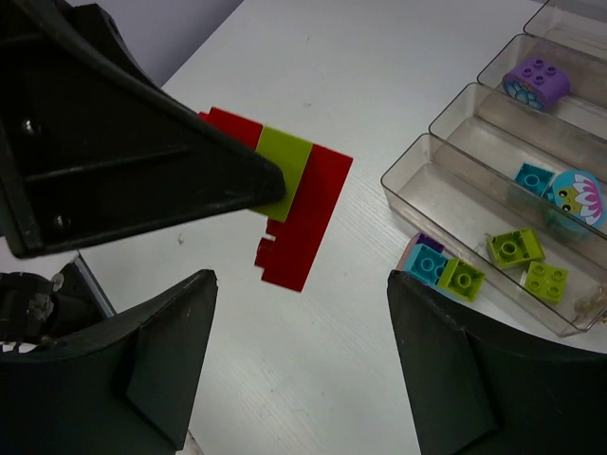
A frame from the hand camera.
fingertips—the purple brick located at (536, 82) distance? 40.5cm.
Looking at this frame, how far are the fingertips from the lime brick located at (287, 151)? 5.0cm.
